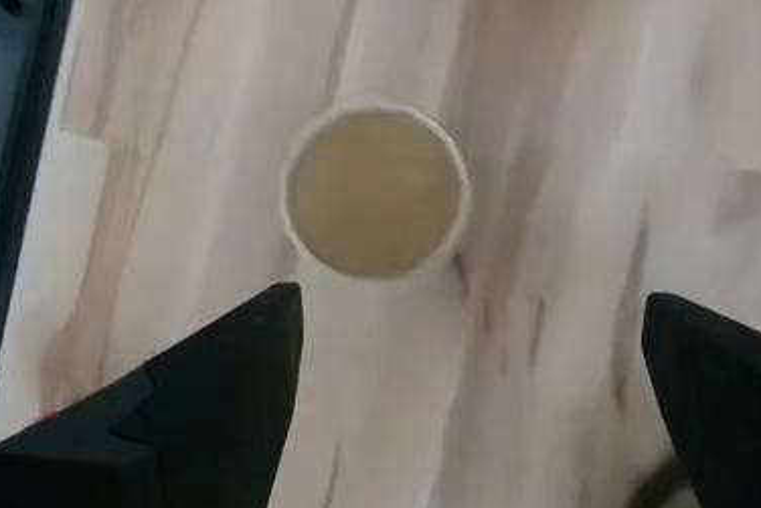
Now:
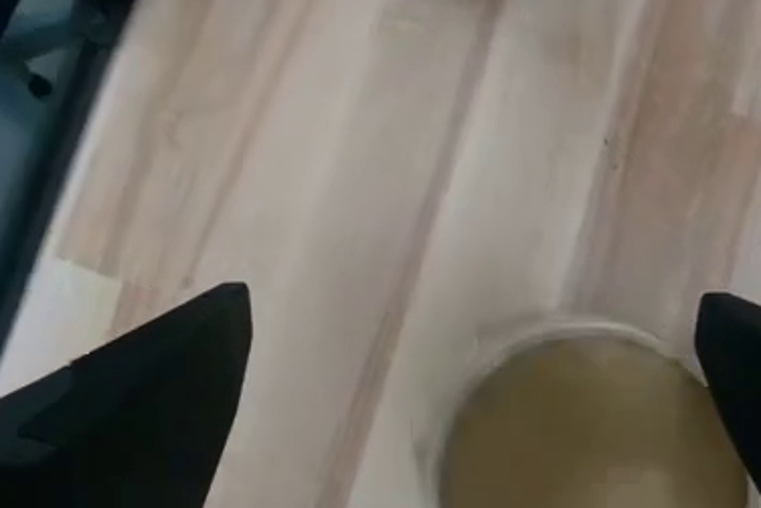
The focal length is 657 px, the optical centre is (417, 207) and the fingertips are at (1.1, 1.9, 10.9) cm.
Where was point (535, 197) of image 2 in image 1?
[413, 52]
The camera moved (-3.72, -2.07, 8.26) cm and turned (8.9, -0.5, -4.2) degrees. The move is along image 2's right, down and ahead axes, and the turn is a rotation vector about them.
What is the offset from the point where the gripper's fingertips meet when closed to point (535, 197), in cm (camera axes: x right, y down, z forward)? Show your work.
Match in image 1: (413, 52)
Lens distortion: small
Without the rotation = (413, 52) rotated by (-8.9, 0.5, 4.2) degrees = (426, 157)
Disparity in x = 426 - 535 = -109 px
Pixels from centre = 426 - 417 = 9 px
Depth = (focal length * move right - pixels from centre * move ahead) / disparity = (657 * (-3.72) - 9 * 8.26) / (-109) = (-2444.04 - 74.34) / (-109) = -2518.38 / (-109) = 23.1 cm
Right of the camera = (x - centre x) * depth / focal length = (535 - 417) * 23.1 / 657 = 4.1 cm
Down from the camera = (y - centre y) * depth / focal length = (197 - 207) * 23.1 / 657 = -0.4 cm
Offset = (right, down, depth) - fingertips = (4.1, -0.4, 23.1) - (1.1, 1.9, 10.9) = (3.0, -2.3, 12.2) cm
Would closing now pinch that exact spot? no
